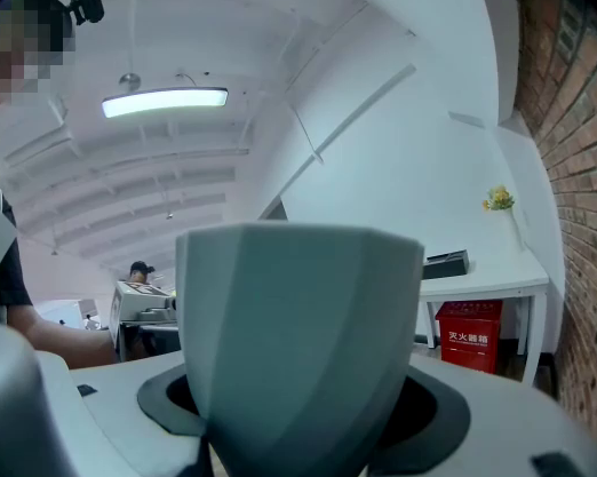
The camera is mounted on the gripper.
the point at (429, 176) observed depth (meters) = 1.0
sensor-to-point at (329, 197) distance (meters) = 1.9
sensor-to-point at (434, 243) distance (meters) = 1.1
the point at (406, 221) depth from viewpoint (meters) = 1.2
